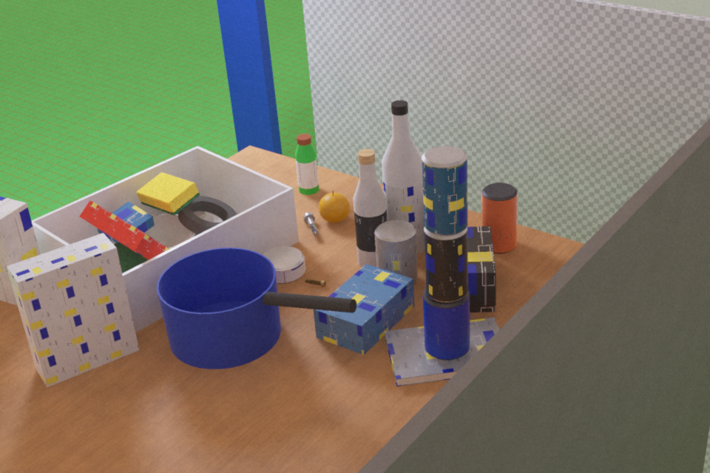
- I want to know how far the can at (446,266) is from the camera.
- Maybe 5.1ft.
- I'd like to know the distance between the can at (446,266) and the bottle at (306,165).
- That's roughly 2.2ft.
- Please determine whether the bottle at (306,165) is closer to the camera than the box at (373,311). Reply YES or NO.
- NO.
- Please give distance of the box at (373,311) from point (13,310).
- ~2.2ft
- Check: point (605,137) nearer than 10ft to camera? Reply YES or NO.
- YES.
